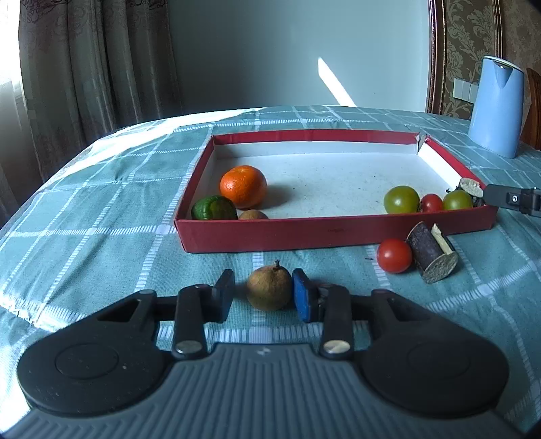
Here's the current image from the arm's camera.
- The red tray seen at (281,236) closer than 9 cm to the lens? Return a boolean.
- False
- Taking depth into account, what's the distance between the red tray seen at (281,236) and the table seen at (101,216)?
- 206 mm
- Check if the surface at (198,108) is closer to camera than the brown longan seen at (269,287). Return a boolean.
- False
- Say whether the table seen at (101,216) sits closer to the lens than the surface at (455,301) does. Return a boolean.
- False
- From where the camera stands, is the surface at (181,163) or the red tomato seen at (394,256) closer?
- The red tomato seen at (394,256)
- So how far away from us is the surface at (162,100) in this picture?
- 1092 mm
